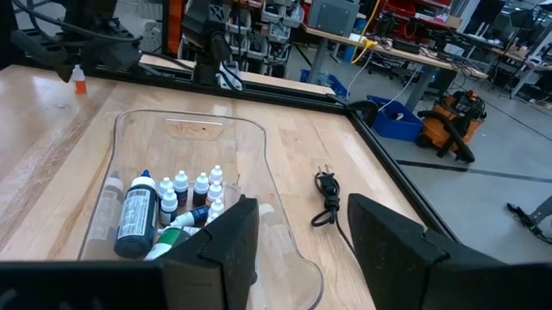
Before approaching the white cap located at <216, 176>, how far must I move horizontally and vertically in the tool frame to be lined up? 8.8 cm left, then 9.1 cm down
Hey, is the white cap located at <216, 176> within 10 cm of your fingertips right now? no
